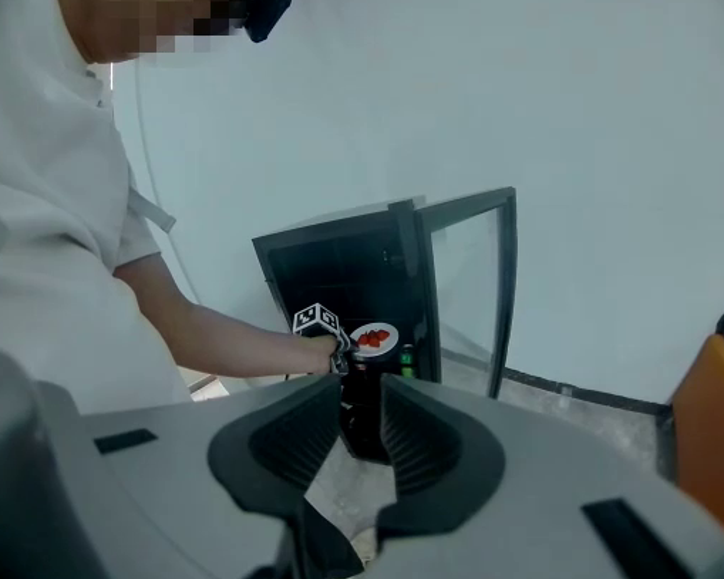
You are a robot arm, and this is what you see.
the plate distance from lens (cm) = 63.1
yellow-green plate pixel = No yellow-green plate in this image
